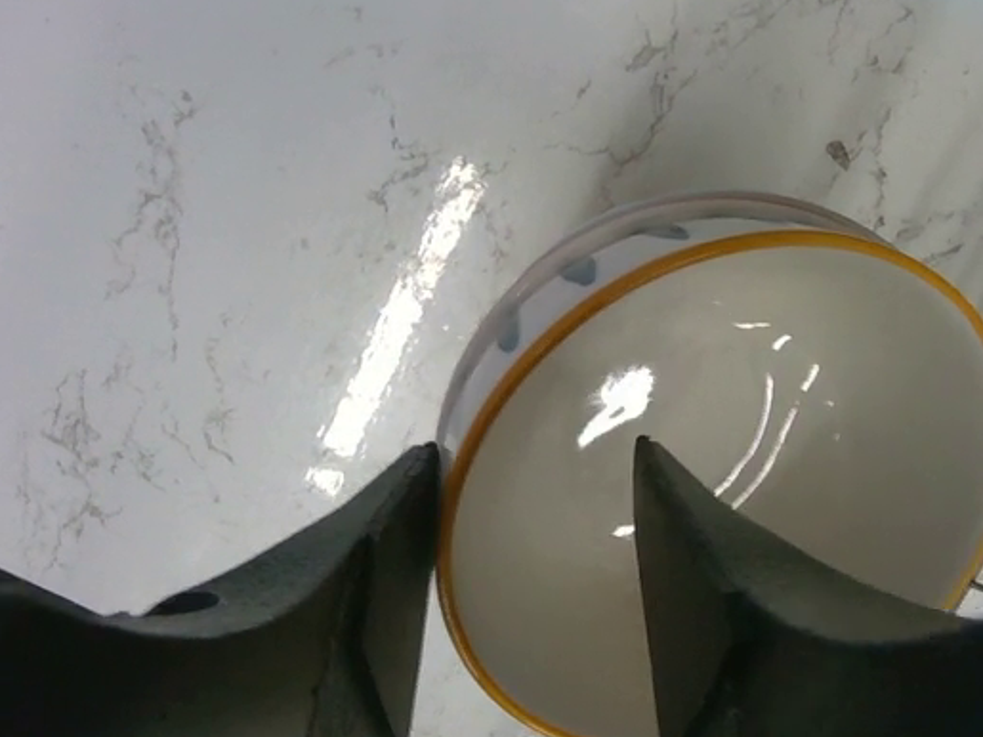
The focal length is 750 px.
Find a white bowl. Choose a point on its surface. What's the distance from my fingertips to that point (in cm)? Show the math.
Where the fingertips would meet: at (534, 462), depth ~ 14.9 cm
White bowl: at (810, 369), depth ~ 16.8 cm
Forward = object depth - fingertip depth = 16.8 - 14.9 = 1.9 cm
Right of the fingertips ~ 6.2 cm
Down from the fingertips ~ -1.8 cm
Distance = sqrt(forward**2 + right**2 + down**2) = sqrt(1.9**2 + 6.2**2 + (-1.8)**2) = 6.7 cm
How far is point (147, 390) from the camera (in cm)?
26.9
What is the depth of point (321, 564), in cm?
8.7
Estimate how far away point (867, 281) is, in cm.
14.7
